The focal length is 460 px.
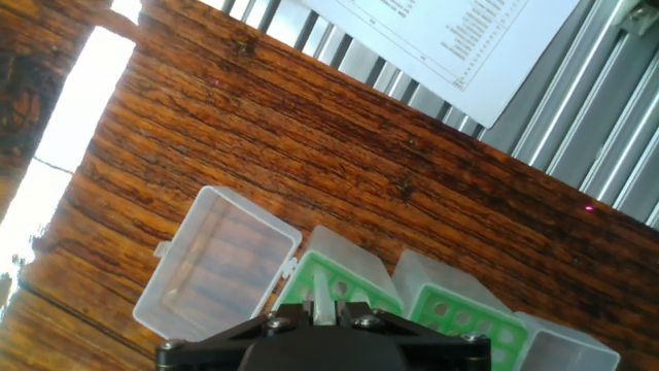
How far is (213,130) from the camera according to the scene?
18.68 inches

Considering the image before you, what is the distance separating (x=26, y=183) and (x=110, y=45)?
0.551 ft

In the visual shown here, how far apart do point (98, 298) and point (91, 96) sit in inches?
8.31

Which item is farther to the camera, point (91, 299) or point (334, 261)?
point (91, 299)

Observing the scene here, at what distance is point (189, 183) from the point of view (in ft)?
1.578

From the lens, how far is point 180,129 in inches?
18.69

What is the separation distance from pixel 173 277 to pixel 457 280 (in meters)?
0.254

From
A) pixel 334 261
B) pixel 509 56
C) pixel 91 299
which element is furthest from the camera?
pixel 91 299

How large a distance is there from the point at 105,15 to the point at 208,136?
15.4cm

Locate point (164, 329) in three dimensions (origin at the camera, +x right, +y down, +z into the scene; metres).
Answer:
(-0.137, 0.120, 0.379)

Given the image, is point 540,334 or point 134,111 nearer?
point 540,334

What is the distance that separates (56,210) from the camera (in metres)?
0.485

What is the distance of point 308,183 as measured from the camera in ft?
1.574

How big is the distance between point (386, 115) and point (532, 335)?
0.237 metres

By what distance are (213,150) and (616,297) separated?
1.459 feet

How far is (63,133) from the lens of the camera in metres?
0.476

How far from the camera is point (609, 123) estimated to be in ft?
1.548

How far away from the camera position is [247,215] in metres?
0.483

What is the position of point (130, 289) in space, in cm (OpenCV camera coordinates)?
(-21.4, 11.4, 49.4)

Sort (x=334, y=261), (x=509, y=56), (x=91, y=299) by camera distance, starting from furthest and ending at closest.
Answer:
(x=91, y=299), (x=509, y=56), (x=334, y=261)

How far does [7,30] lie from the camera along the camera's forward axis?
0.464 meters

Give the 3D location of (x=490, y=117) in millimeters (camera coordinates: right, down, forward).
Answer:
(159, -64, 470)

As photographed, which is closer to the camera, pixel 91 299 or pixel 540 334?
pixel 540 334
